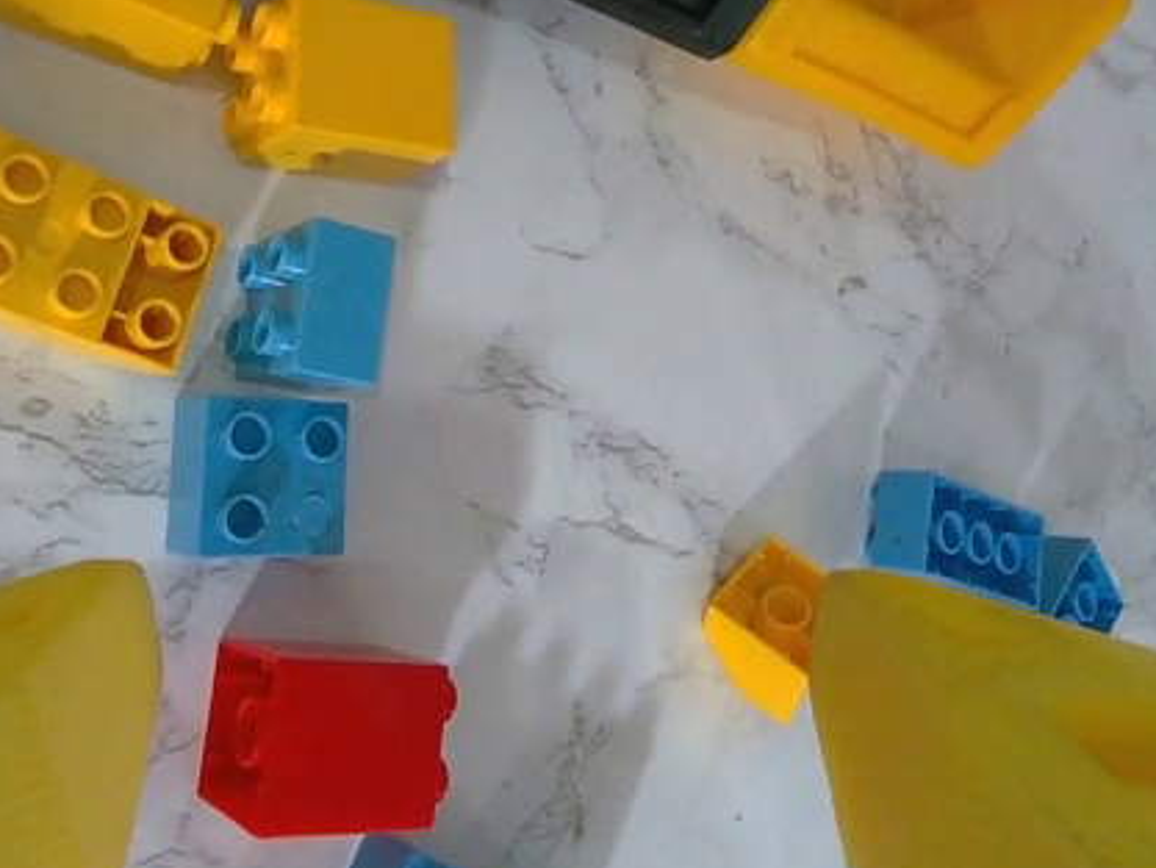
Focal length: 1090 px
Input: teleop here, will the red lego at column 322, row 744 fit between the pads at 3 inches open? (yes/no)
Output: yes
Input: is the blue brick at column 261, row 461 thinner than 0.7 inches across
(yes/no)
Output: no
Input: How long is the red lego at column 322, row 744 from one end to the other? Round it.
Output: about 2 inches
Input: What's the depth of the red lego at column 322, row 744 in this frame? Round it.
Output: about 8 inches
